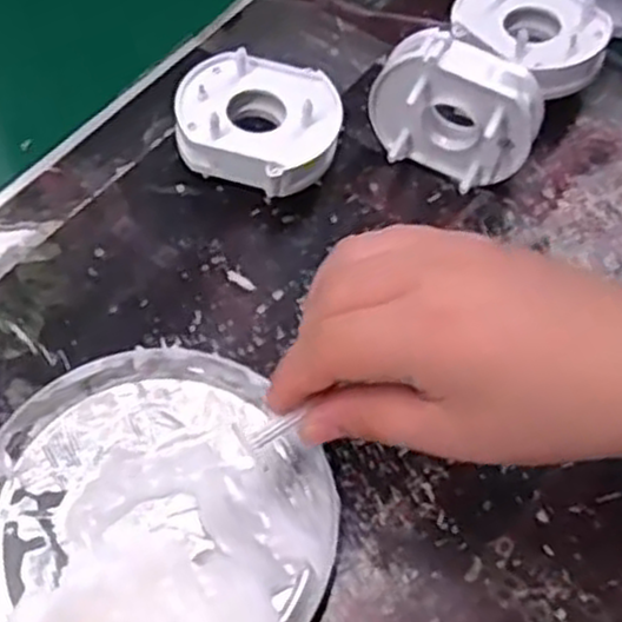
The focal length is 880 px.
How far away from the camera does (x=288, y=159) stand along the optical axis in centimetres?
36.7

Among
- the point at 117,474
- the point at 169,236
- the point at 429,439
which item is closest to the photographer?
the point at 429,439

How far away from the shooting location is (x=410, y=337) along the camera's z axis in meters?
0.255

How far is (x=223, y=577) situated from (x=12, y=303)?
151mm

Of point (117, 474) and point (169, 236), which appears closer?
point (117, 474)

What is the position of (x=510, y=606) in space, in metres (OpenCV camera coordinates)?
(0.067, 0.100, 0.302)

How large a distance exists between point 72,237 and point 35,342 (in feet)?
0.175

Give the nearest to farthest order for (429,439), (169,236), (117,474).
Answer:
1. (429,439)
2. (117,474)
3. (169,236)

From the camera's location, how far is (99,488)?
0.322 m

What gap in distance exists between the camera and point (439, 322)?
0.253 m

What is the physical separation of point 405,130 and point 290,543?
19.0 centimetres

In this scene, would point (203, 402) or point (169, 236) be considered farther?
point (169, 236)

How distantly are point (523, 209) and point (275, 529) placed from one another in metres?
0.183

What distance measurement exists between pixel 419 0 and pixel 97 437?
0.291 m

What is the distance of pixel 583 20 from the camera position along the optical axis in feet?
1.359

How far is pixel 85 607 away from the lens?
274mm

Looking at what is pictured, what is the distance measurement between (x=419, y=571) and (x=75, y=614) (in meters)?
0.117

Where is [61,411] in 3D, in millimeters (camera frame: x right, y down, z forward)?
(-97, 39, 338)

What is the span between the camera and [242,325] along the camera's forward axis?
36.1 centimetres

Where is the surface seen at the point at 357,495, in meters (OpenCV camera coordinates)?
(0.017, 0.067, 0.324)

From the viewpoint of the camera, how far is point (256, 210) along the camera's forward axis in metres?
0.391

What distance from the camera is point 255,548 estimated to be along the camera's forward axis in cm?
30.6
